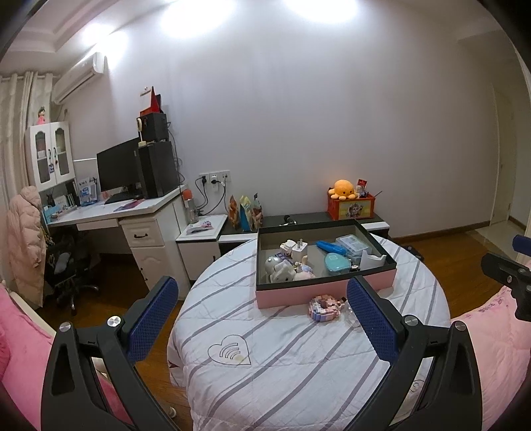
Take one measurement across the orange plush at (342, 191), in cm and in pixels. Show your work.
Actual size ~ 14.1 cm
Edges: (342, 179), (342, 200)
Size in pixels = 200 - 179 = 21 px
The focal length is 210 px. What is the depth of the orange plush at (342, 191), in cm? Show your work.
Depth = focal length * actual size / size in pixels = 210 * 14.1 / 21 = 141.0 cm
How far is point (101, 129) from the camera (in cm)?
137.5
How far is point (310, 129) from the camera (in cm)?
136.1
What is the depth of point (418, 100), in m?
1.159
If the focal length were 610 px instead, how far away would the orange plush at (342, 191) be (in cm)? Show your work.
Depth = focal length * actual size / size in pixels = 610 * 14.1 / 21 = 409.6 cm
